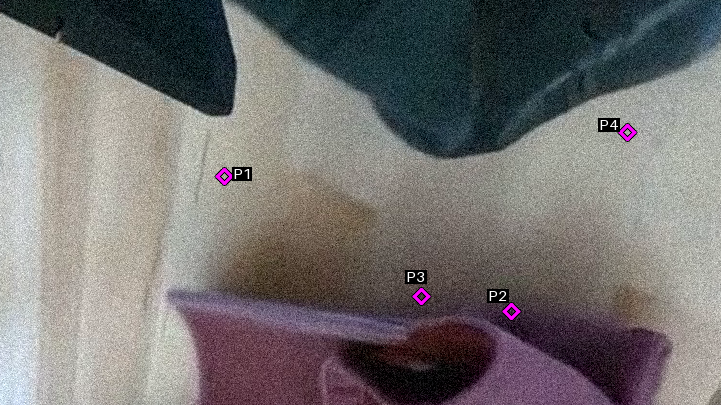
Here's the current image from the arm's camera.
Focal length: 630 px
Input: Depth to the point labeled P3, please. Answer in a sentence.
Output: By my estimate, the point labeled P3 is 23.7 centimetres from the camera.
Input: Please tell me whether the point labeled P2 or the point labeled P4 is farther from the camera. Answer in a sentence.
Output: Checking the point labeled P2 against the point labeled P4, the farther from the camera turns out to be the point labeled P2.
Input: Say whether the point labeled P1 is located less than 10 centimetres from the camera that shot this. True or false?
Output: false
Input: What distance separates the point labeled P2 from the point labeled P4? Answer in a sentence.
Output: A string stretched from the point labeled P2 to the point labeled P4 would measure 7.6 centimetres.
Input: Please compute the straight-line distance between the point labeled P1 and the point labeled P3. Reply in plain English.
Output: Straight-line distance, the point labeled P1 to the point labeled P3: 9.2 centimetres.
